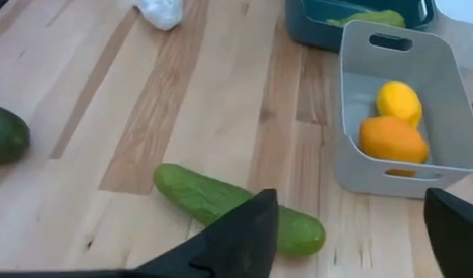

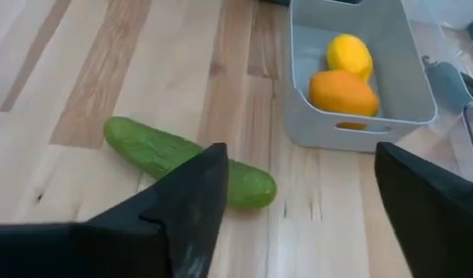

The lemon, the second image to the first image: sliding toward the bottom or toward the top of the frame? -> Toward the bottom
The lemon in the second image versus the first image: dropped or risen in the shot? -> Risen
